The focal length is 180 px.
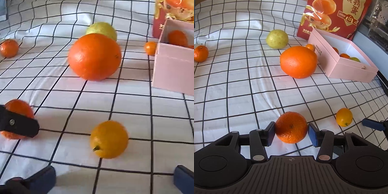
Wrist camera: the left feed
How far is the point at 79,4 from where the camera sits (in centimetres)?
44.5

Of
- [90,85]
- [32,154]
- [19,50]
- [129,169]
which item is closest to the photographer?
[129,169]

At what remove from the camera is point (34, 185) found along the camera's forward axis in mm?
93

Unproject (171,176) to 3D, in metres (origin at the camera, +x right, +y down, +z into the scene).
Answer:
(0.065, 0.068, 0.137)

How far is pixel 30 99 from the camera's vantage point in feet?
0.821

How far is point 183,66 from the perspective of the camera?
0.214 meters

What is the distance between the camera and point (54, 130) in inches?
7.68

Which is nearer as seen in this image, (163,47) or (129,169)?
(129,169)

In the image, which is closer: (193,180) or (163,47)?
(193,180)

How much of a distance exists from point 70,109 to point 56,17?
0.346m

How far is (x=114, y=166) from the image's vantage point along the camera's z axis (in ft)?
0.500

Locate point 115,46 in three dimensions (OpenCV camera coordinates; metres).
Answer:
(0.024, -0.069, 0.243)

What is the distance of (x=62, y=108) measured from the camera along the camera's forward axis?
225 millimetres

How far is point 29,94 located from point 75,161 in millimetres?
145

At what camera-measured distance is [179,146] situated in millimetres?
164

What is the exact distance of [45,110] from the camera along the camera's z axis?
0.739 feet

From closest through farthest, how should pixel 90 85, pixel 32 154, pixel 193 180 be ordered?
pixel 193 180 < pixel 32 154 < pixel 90 85

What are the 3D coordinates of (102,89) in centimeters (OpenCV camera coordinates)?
(0.7, -1.0, 25.4)

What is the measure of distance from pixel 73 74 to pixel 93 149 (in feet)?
0.565

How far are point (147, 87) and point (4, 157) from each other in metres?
0.206

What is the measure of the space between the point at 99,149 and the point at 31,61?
0.950 feet
